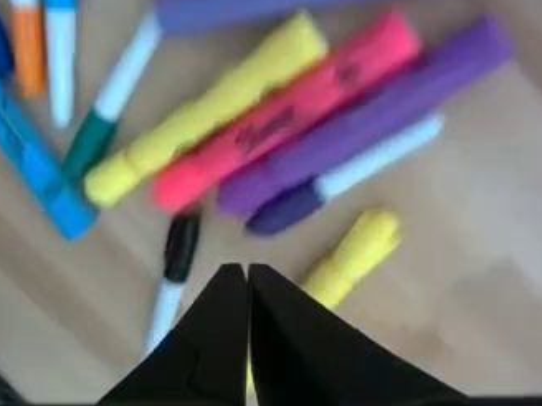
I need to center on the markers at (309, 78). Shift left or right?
Right
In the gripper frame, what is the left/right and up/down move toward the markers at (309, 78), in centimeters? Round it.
Right: 3 centimeters; up: 3 centimeters
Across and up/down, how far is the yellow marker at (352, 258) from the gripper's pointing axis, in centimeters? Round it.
Right: 5 centimeters; down: 4 centimeters
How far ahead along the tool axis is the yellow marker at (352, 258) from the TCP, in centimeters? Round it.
10 centimeters
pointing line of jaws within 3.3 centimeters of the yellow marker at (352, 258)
No
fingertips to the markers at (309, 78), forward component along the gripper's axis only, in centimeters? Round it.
10 centimeters
